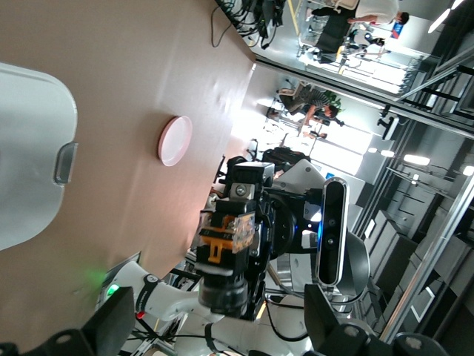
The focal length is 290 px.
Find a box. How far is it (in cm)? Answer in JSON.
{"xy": [30, 164], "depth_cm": 38.2}
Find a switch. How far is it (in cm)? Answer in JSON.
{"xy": [222, 242], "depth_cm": 20.2}
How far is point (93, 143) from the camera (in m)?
0.676
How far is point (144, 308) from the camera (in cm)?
95.2
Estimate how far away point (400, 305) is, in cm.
132.2
